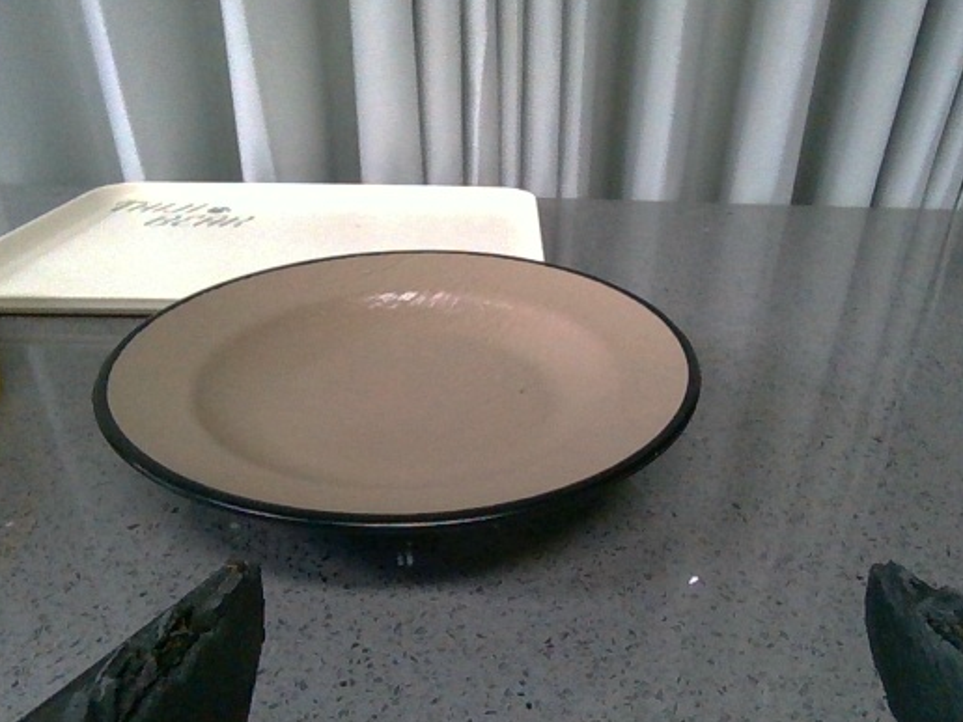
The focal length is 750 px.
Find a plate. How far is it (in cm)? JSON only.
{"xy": [381, 390], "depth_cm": 32.5}
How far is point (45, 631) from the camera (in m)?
0.225
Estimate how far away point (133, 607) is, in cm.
23.5
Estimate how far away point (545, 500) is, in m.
0.211
